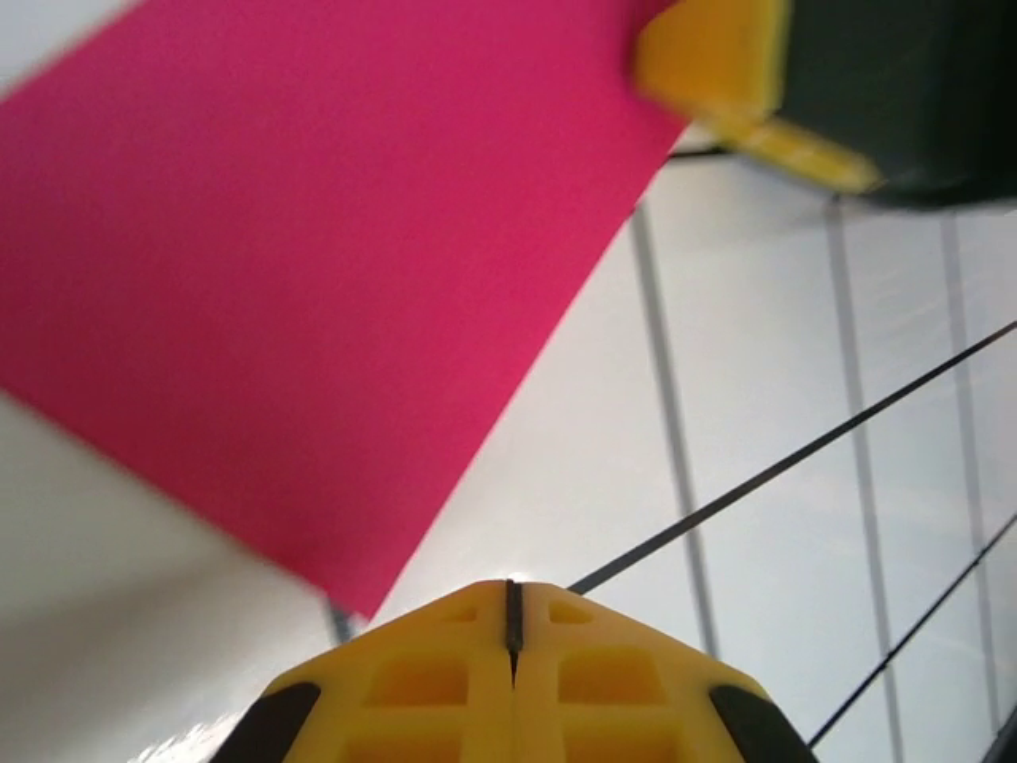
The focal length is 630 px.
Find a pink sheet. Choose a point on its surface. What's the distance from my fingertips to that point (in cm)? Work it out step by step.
Where the fingertips would meet: at (515, 614), depth ≈ 9.4 cm
Pink sheet: at (305, 226), depth ≈ 11.5 cm
Forward = object depth − fingertip depth = 11.5 − 9.4 = 2.1 cm
Right of the fingertips ≈ -3.8 cm
Down from the fingertips ≈ -6.3 cm
Distance = √(forward² + right² + down²) = √(2.1² + (-3.8)² + (-6.3)²) = 7.7 cm
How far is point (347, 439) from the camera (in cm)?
12.0
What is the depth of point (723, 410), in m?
0.186
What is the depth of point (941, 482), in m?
0.276
